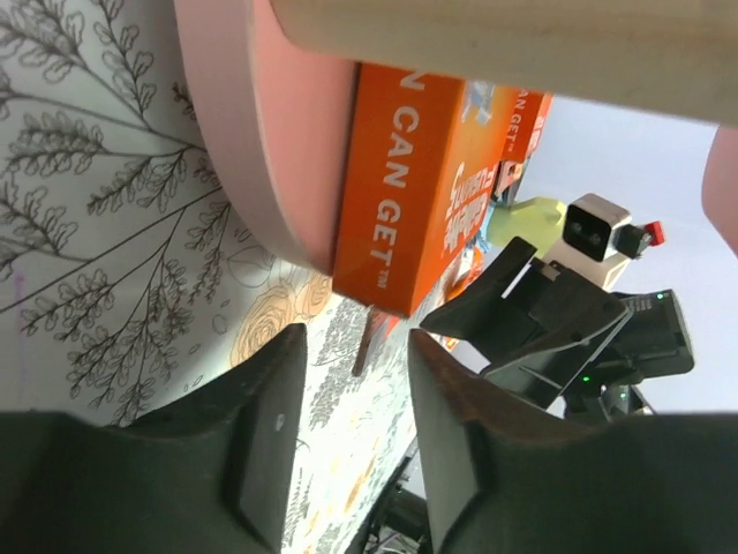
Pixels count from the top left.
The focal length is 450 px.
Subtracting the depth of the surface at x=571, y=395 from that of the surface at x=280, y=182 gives -336 mm.
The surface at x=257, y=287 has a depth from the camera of 153 mm.
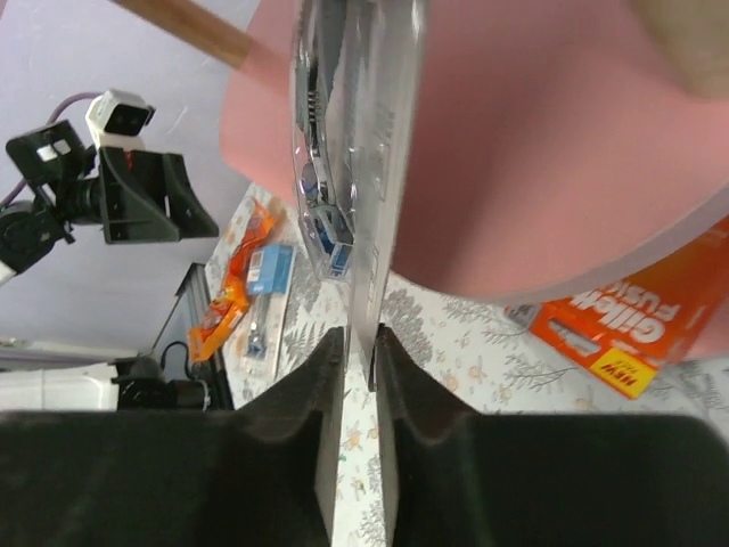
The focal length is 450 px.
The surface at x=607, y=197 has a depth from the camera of 117 mm.
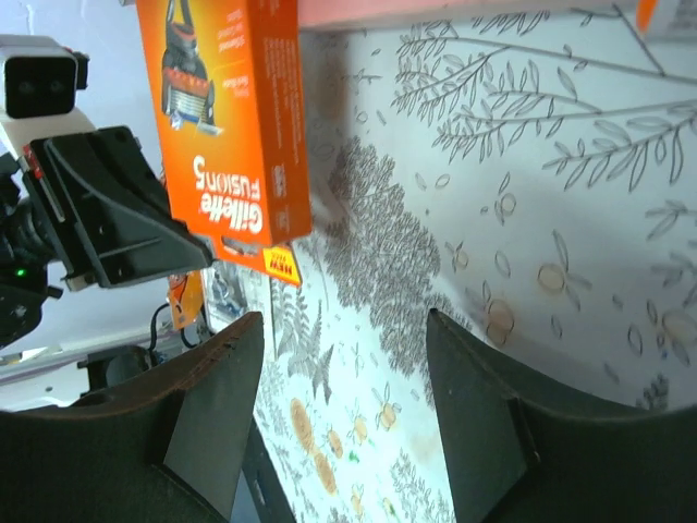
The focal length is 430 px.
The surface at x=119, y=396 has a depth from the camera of 77 mm.
